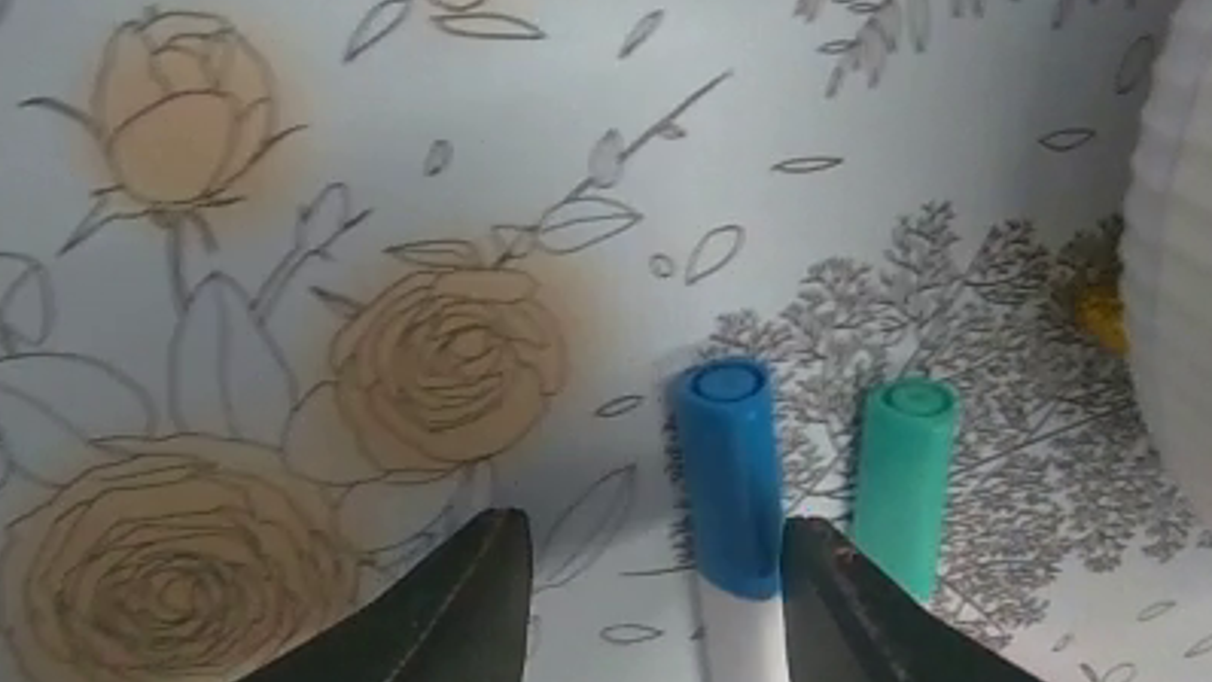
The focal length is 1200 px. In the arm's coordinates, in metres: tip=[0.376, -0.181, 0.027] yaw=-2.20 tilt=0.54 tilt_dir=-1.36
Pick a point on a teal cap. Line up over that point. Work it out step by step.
Teal cap: at (912, 412)
Going straight down, the gripper lands at: (629, 508)
Error right in the picture ≈ 0.036 m
Error up in the picture ≈ 0.011 m
Picture right, in the arm's axes = (cos(yaw), sin(yaw)) = (cos(-2.20), sin(-2.20)) = (-0.589, -0.808)
Picture up, in the arm's axes = (-sin(yaw), cos(yaw)) = (0.808, -0.589)
Move = error right × picture right + error up × picture up = 0.036 × (-0.589, -0.808) + 0.011 × (0.808, -0.589) = (-0.012, -0.036) m
Goal = tip + move = (0.376, -0.181) + (-0.012, -0.036) = (0.364, -0.217) m
Distance to move = √((-0.012)² + (-0.036)²) = 0.038 m
Lined up to begin with (within 0.02 m)? 0.038 ≥ 0.02, so no
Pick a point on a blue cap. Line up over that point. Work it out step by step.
Blue cap: at (723, 400)
Going straight down, the gripper lands at: (629, 508)
Error right in the picture ≈ 0.009 m
Error up in the picture ≈ 0.019 m
Picture right, in the arm's axes = (cos(yaw), sin(yaw)) = (cos(-2.20), sin(-2.20)) = (-0.589, -0.808)
Picture up, in the arm's axes = (-sin(yaw), cos(yaw)) = (0.808, -0.589)
Move = error right × picture right + error up × picture up = 0.009 × (-0.589, -0.808) + 0.019 × (0.808, -0.589) = (0.010, -0.018) m
Goal = tip + move = (0.376, -0.181) + (0.010, -0.018) = (0.386, -0.199) m
Distance to move = √(0.010² + (-0.018)²) = 0.021 m
Lined up to begin with (within 0.02 m)? 0.021 ≥ 0.02, so no
